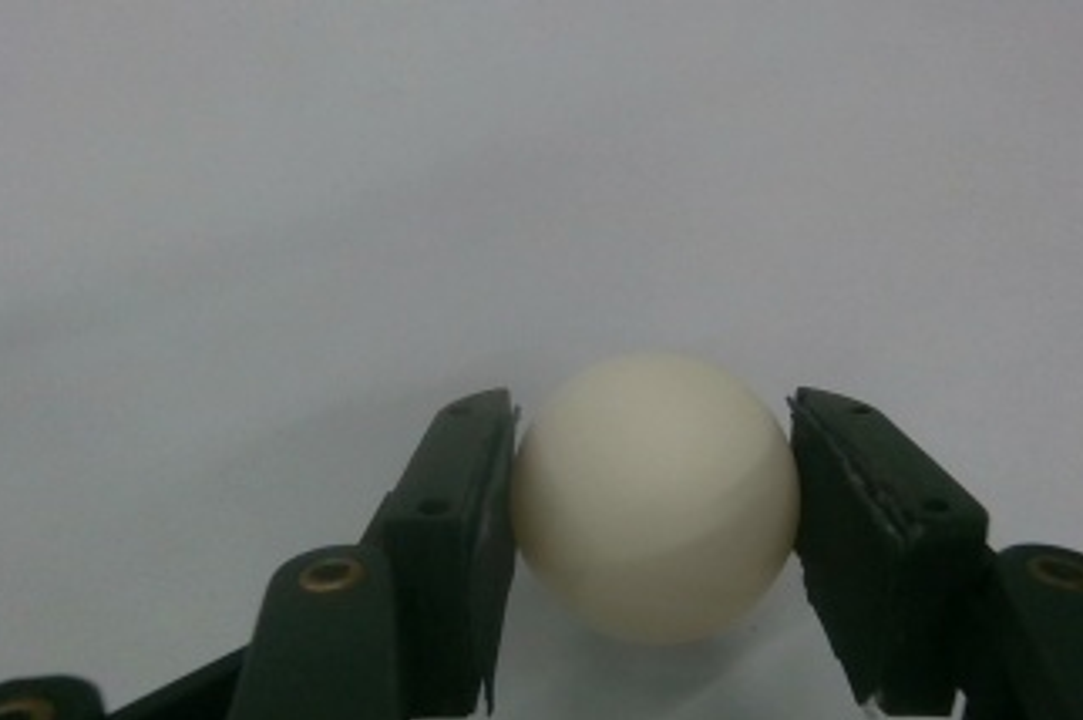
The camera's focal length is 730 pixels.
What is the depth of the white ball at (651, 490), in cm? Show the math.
Physical span ≈ 3.6 cm
Endpoints: (556, 395), (758, 597)
Span in pixels = √((758 − 556)² + (597 − 395)²) = 286 px
Distance = focal length × physical span / span in pixels = 730 × 3.6 / 286 = 9.2 cm
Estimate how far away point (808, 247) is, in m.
0.170
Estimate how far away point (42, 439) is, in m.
0.132
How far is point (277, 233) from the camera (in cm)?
15.7
